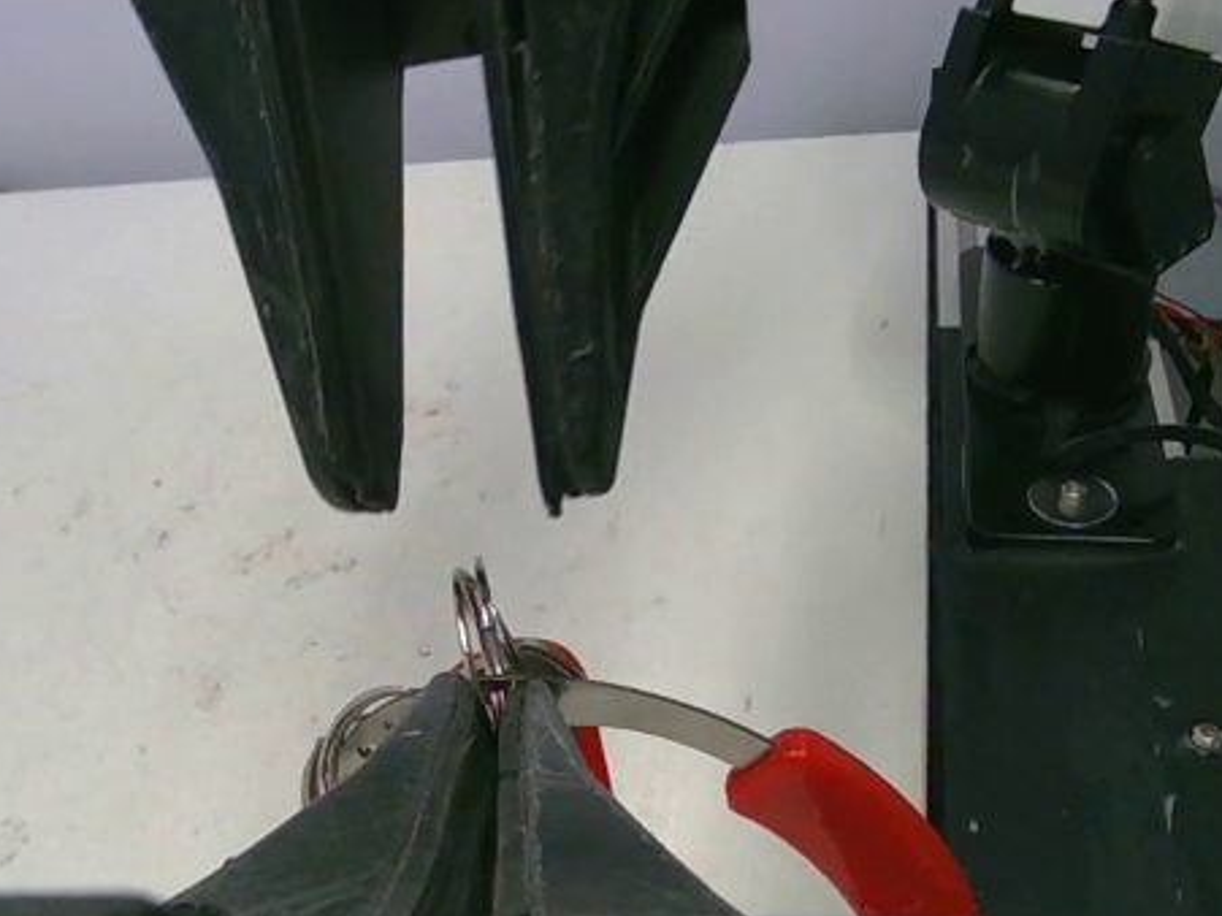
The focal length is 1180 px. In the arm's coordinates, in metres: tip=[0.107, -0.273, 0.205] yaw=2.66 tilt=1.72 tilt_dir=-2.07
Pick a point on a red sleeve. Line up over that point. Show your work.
Red sleeve: at (844, 822)
Where the gripper would land: below the picture
Error right in the picture ≈ 0.043 m
Error up in the picture ≈ -0.002 m
Picture right, in the arm's axes = (cos(yaw), sin(yaw)) = (cos(2.66), sin(2.66)) = (-0.886, 0.463)
Picture up, in the arm's axes = (-sin(yaw), cos(yaw)) = (-0.463, -0.886)
Move = error right × picture right + error up × picture up = 0.043 × (-0.886, 0.463) + (-0.002) × (-0.463, -0.886) = (-0.037, 0.022) m
Goal = tip + move = (0.107, -0.273) + (-0.037, 0.022) = (0.070, -0.251) m
Distance to move = √((-0.037)² + 0.022²) = 0.043 m
Already lined up (within 0.02 m)? 0.043 ≥ 0.02, so no
